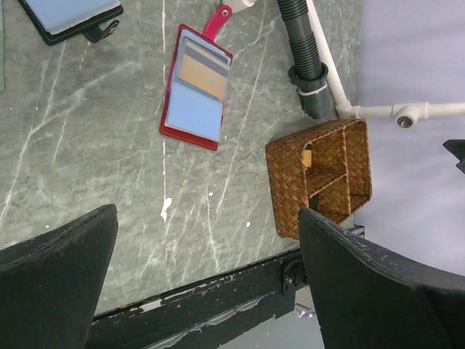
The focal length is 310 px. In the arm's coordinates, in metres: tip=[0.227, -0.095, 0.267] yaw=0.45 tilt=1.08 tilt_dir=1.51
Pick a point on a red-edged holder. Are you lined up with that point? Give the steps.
Red-edged holder: pixel (219, 19)
Spot straight below the gripper: (51, 188)
Error right in the picture ≈ 0.214 m
Error up in the picture ≈ 0.245 m
Picture right, in the arm's axes = (cos(yaw), sin(yaw)) = (cos(0.45), sin(0.45)) = (0.900, 0.435)
Picture up, in the arm's axes = (-sin(yaw), cos(yaw)) = (-0.435, 0.900)
Move = error right × picture right + error up × picture up = 0.214 × (0.900, 0.435) + 0.245 × (-0.435, 0.900) = (0.086, 0.314) m
New position = tip + move = (0.227, -0.095) + (0.086, 0.314) = (0.313, 0.219) m
Length of the move = √(0.086² + 0.314²) = 0.326 m
Lined up (within 0.02 m)? 0.326 ≥ 0.02, so no
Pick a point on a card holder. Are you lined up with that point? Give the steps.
Card holder: pixel (88, 27)
Spot straight below the gripper: (51, 188)
Error right in the picture ≈ 0.031 m
Error up in the picture ≈ 0.181 m
Picture right, in the arm's axes = (cos(yaw), sin(yaw)) = (cos(0.45), sin(0.45)) = (0.900, 0.435)
Picture up, in the arm's axes = (-sin(yaw), cos(yaw)) = (-0.435, 0.900)
Move = error right × picture right + error up × picture up = 0.031 × (0.900, 0.435) + 0.181 × (-0.435, 0.900) = (-0.051, 0.176) m
New position = tip + move = (0.227, -0.095) + (-0.051, 0.176) = (0.176, 0.081) m
Length of the move = √((-0.051)² + 0.176²) = 0.183 m
Lined up (within 0.02 m)? 0.183 ≥ 0.02, so no
